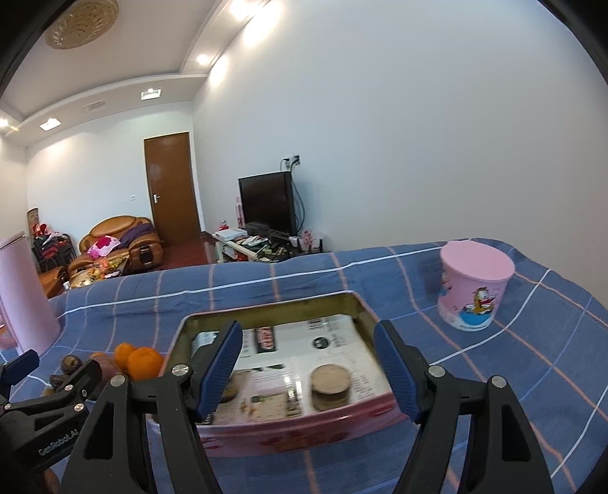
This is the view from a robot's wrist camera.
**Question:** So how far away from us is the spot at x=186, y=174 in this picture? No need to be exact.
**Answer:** 3.66 m

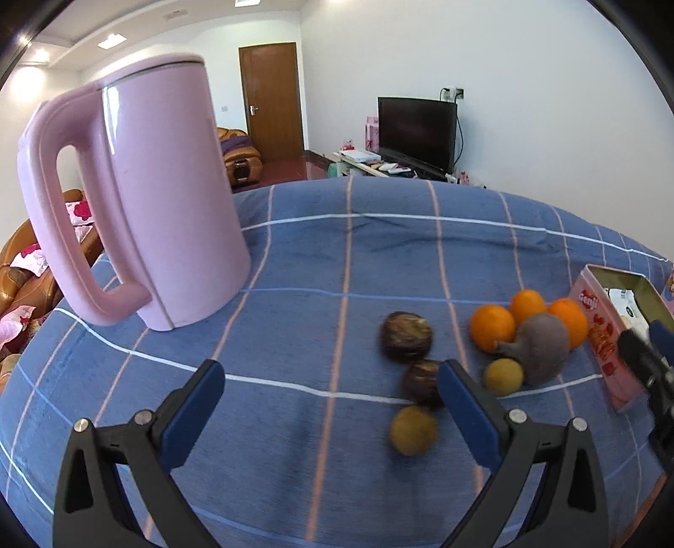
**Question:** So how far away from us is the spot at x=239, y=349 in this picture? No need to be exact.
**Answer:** 0.18 m

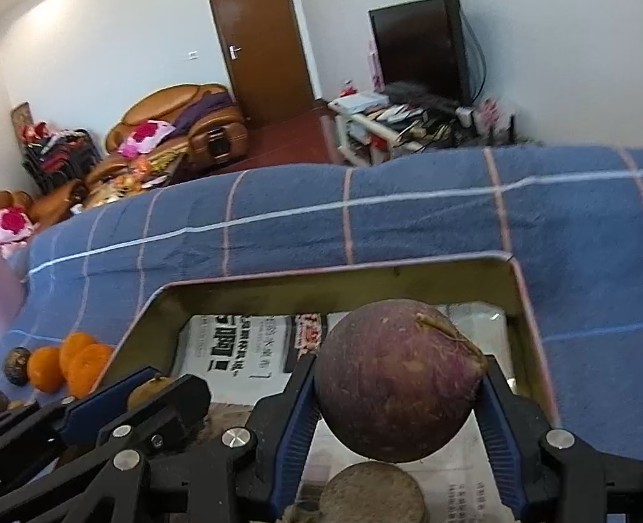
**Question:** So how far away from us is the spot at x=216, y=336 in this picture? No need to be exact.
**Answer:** 0.23 m

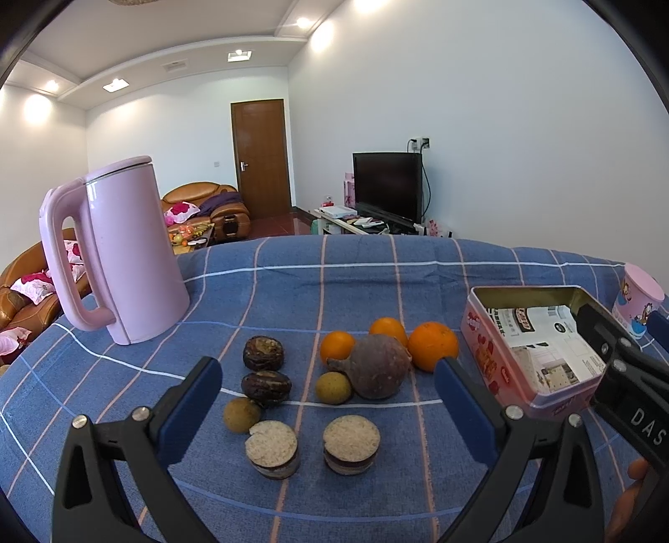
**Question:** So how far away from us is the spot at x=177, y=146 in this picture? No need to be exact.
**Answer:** 3.06 m

